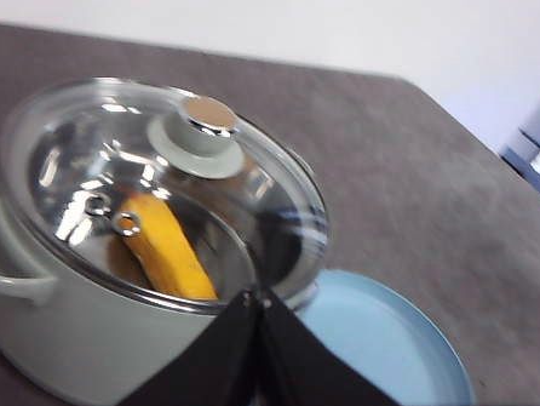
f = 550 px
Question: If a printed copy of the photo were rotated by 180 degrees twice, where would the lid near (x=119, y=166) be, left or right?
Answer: left

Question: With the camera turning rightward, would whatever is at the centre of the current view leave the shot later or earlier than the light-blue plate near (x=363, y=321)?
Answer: earlier

